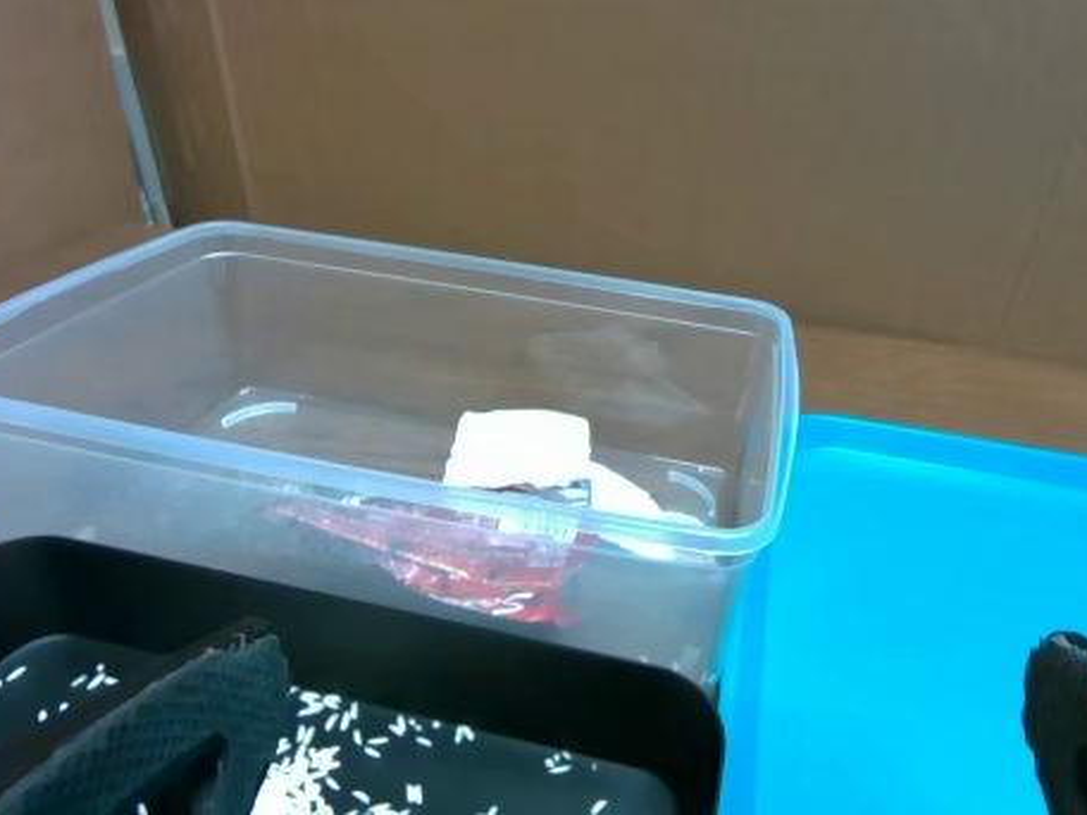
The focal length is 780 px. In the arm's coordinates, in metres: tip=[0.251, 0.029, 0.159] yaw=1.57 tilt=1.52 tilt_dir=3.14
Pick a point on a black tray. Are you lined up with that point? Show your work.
Black tray: pixel (51, 604)
Going straight down, the gripper lands: below the picture
Gap right in the picture ≈ -0.212 m
Gap up in the picture ≈ 0.143 m
Picture right, in the arm's axes = (cos(yaw), sin(yaw)) = (cos(1.57), sin(1.57)) = (0.001, 1.000)
Picture up, in the arm's axes = (-sin(yaw), cos(yaw)) = (-1.000, 0.001)
Move = gap right × picture right + gap up × picture up = -0.212 × (0.001, 1.000) + 0.143 × (-1.000, 0.001) = (-0.143, -0.212) m
Target = tip + move = (0.251, 0.029) + (-0.143, -0.212) = (0.108, -0.183) m
Length of the move = √((-0.143)² + (-0.212)²) = 0.256 m
Lined up (within 0.02 m)? 0.256 ≥ 0.02, so no
